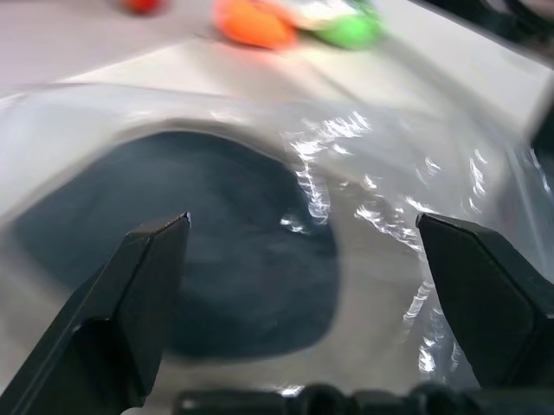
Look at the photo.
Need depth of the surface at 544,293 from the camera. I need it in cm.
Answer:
6.1 cm
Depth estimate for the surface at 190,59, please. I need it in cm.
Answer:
37.8 cm
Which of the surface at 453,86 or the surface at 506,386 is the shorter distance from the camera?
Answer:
the surface at 506,386
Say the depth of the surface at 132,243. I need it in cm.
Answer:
7.5 cm
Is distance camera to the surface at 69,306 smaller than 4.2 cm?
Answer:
no
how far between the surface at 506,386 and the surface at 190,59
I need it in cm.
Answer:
39.4 cm
